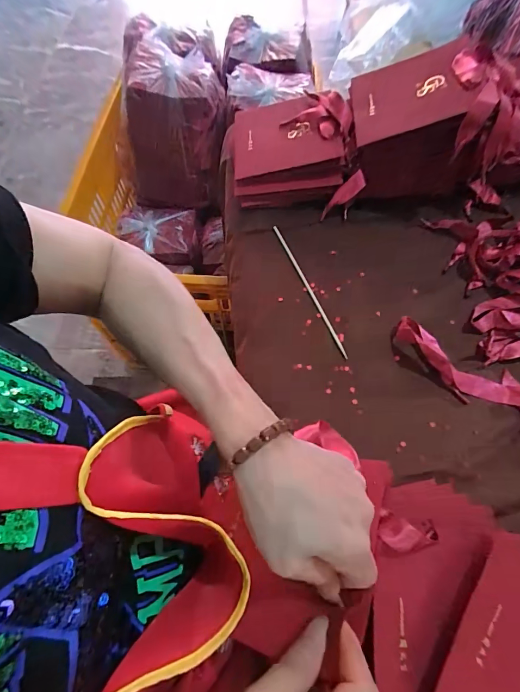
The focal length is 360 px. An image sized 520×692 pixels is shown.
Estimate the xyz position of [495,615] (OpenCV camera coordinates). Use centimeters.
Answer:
(16.5, 18.9, 25.0)

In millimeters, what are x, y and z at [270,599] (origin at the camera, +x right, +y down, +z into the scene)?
(7, 174, 244)

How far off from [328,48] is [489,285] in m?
2.03

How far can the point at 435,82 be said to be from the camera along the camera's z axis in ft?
1.37

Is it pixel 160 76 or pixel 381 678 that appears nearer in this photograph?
pixel 381 678

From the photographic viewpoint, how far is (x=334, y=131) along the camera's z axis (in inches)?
17.61

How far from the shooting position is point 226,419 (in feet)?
0.69

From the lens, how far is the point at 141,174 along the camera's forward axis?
830 millimetres

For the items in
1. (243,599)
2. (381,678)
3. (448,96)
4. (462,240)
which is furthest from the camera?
(462,240)

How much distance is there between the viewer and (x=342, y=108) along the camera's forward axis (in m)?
0.45

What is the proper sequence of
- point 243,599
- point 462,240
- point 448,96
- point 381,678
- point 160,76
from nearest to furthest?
point 243,599 < point 381,678 < point 448,96 < point 462,240 < point 160,76

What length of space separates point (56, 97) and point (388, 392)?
1.92m

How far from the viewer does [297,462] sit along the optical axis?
0.21 meters

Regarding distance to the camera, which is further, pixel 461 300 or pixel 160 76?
pixel 160 76

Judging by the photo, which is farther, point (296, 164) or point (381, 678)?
point (296, 164)

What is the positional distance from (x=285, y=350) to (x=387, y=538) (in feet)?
0.66

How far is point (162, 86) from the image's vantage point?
67.0cm

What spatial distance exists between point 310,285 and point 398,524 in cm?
26.7

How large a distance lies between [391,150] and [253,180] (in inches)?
6.69

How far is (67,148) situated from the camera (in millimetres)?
1619

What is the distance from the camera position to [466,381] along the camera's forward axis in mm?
370

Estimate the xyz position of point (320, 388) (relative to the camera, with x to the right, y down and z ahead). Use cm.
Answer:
(6.3, 4.4, 37.2)

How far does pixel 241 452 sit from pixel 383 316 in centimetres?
27.7
